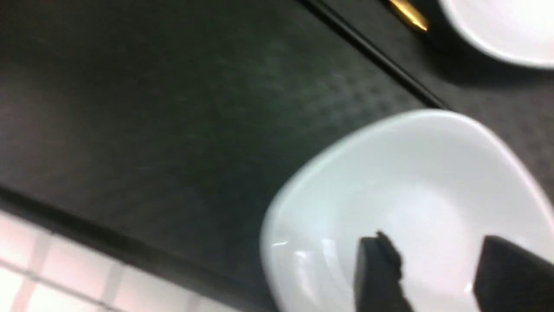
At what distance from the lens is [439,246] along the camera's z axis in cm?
21.2

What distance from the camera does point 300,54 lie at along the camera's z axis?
0.742 feet

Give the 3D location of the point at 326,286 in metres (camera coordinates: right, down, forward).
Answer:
(0.022, 0.065, 0.209)

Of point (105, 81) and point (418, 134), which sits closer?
point (418, 134)

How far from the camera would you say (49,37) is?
0.238 meters

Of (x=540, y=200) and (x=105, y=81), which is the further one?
(x=105, y=81)

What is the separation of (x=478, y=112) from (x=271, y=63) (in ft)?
0.388

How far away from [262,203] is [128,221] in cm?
7.8

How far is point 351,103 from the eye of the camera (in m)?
0.222

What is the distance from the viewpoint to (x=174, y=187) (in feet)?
0.742

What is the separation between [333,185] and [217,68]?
97 mm

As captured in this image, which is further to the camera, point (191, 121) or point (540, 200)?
point (191, 121)

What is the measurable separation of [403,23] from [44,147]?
0.220m

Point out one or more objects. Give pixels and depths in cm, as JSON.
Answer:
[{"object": "glossy white dish", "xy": [389, 173], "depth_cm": 20.7}]

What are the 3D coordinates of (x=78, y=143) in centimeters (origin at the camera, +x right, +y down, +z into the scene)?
(-12.2, -1.1, 23.2)

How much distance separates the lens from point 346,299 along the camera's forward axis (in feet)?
0.278

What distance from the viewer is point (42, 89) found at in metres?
0.236

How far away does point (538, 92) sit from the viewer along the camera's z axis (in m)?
0.215
